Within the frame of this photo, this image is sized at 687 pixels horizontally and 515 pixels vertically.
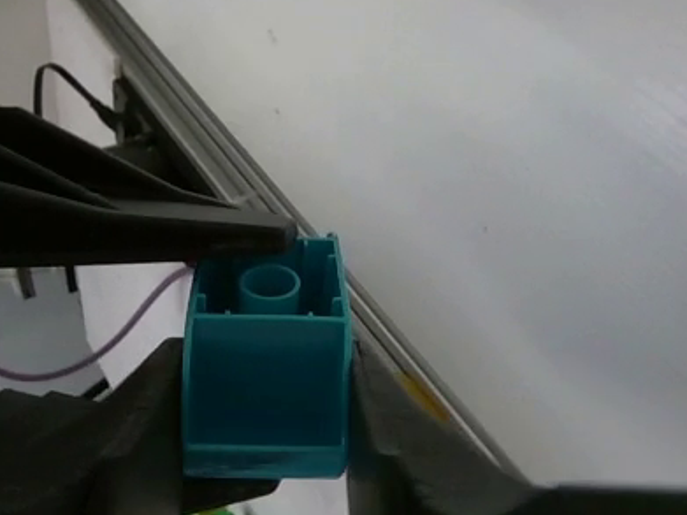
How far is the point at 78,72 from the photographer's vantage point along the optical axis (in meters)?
0.671

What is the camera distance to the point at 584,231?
235 millimetres

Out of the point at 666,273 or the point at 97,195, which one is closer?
the point at 97,195

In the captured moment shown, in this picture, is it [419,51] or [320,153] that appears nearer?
[419,51]

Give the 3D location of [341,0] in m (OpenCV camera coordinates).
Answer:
(-0.001, -0.114, 0.307)

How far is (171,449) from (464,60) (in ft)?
0.614

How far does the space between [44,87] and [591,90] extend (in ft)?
2.237

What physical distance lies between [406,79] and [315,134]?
0.271 feet

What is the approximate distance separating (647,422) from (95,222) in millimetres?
195

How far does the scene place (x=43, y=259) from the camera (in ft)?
0.396

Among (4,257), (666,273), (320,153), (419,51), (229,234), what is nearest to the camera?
(4,257)

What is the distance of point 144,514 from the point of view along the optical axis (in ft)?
0.348

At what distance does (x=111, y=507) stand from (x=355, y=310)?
28.7 centimetres

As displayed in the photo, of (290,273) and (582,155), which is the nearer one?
(290,273)

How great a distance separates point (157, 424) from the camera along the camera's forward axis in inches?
4.34

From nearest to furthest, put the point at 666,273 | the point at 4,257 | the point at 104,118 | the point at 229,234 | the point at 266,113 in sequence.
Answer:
the point at 4,257 < the point at 229,234 < the point at 666,273 < the point at 266,113 < the point at 104,118

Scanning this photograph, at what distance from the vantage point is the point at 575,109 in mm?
224

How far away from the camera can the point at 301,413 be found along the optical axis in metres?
0.128

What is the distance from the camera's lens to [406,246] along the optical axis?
320 millimetres

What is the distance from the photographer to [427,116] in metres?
0.283

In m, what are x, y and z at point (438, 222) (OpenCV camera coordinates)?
(0.040, -0.015, 0.297)

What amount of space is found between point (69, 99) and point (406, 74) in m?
0.546

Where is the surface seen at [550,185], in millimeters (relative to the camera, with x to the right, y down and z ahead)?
(70, -25, 241)
